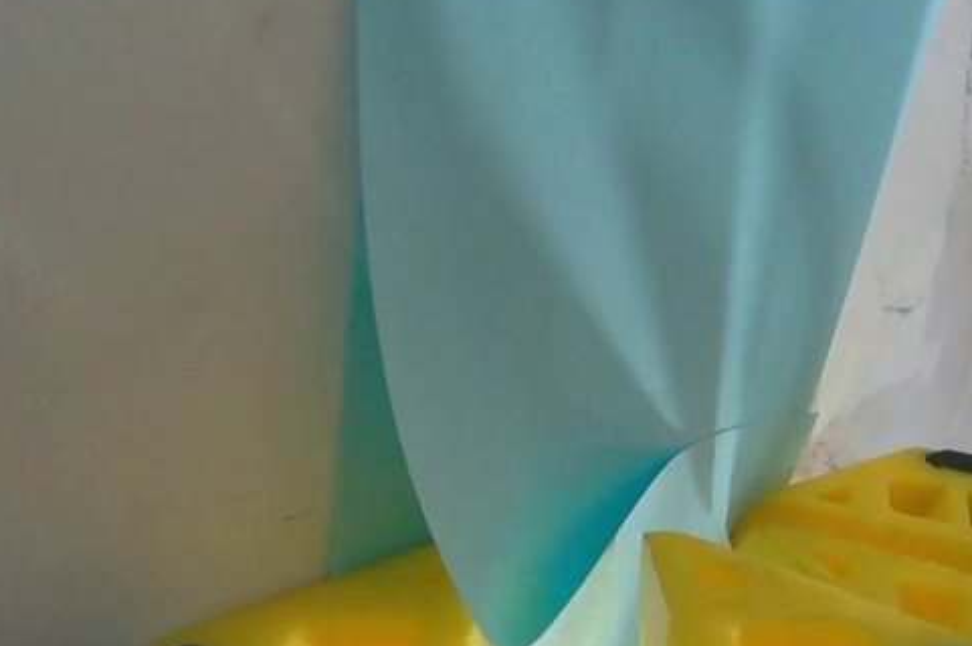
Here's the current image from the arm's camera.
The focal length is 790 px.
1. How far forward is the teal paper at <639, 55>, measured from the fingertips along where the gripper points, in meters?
0.018
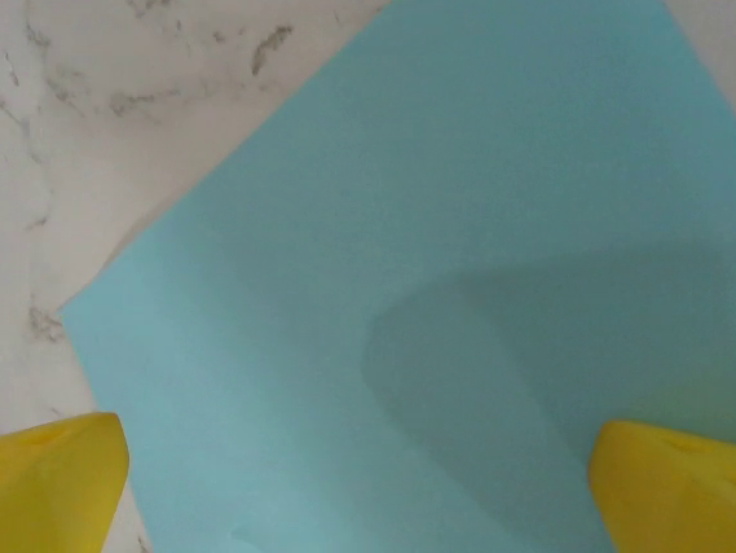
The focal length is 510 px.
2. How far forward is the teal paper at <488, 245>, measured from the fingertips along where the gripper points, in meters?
0.019
